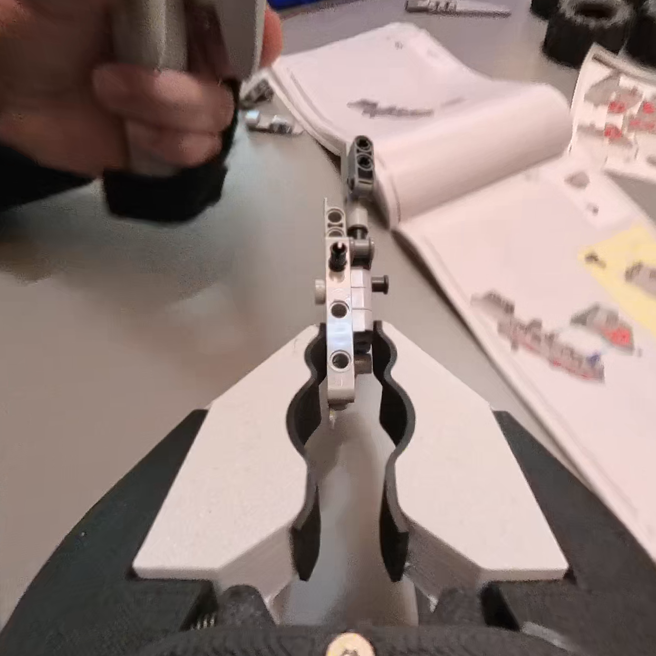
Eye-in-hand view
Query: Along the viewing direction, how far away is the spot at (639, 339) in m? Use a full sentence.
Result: Relative to the camera, the spot at (639, 339) sits at a depth of 0.196 m.
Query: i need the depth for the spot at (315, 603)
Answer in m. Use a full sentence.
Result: Relative to the camera, the spot at (315, 603) sits at a depth of 0.147 m.
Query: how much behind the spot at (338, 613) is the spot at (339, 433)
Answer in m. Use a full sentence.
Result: Seen from the camera, the spot at (339, 433) lies further off than the spot at (338, 613) by about 0.037 m.
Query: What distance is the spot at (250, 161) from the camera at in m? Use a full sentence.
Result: The distance from the camera to the spot at (250, 161) is 0.286 m.
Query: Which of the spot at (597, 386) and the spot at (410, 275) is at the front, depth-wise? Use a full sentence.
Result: Of the spot at (410, 275) and the spot at (597, 386), the one nearer the lens is the spot at (597, 386).
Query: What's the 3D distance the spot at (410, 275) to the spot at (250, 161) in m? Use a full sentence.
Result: The straight-line distance between the spot at (410, 275) and the spot at (250, 161) is 0.134 m.
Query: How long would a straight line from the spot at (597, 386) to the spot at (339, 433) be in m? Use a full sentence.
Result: A straight line from the spot at (597, 386) to the spot at (339, 433) would be 0.119 m long.
